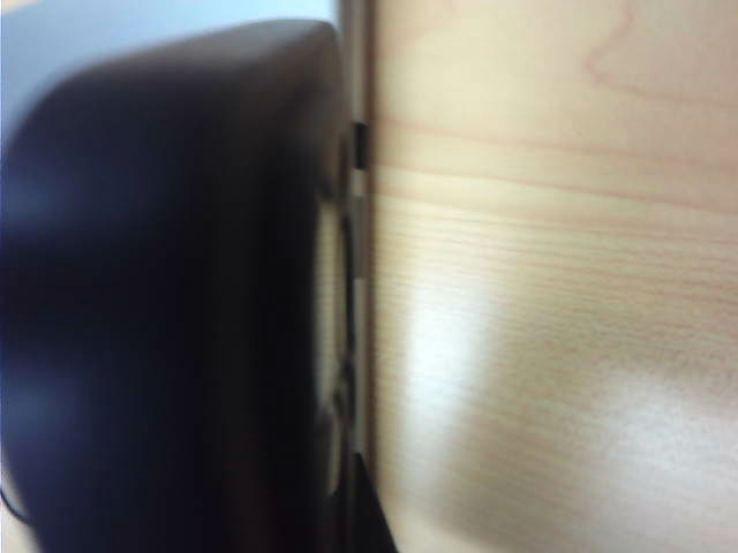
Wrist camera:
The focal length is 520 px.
Let me know the depth of the point at (x=413, y=191).
1. 162 mm
2. 255 mm
3. 401 mm
4. 632 mm
1. 162 mm
Estimate the camera's range to the point at (x=531, y=510).
1. 156 mm
2. 72 mm
1. 156 mm
Tell me if the point at (x=631, y=272) is nearer to the camera than 69 mm.
1. No
2. Yes
1. No
So how far away from us is the point at (x=492, y=349) in this picture?
1. 155 mm
2. 95 mm
3. 59 mm
4. 36 mm
1. 155 mm
The point at (x=631, y=272) and the point at (x=492, y=349): distance?
1. 9 mm
2. 44 mm
3. 4 mm
4. 20 mm
2. 44 mm
camera to the point at (x=595, y=485) distance pls
1. 85 mm
2. 143 mm
2. 143 mm
How far is the point at (x=607, y=207) from where the picture was taken?
1. 31 mm
2. 269 mm
3. 64 mm
4. 131 mm
4. 131 mm
What depth does the camera see the point at (x=677, y=318) at?
1. 239 mm
2. 455 mm
3. 126 mm
4. 867 mm
3. 126 mm
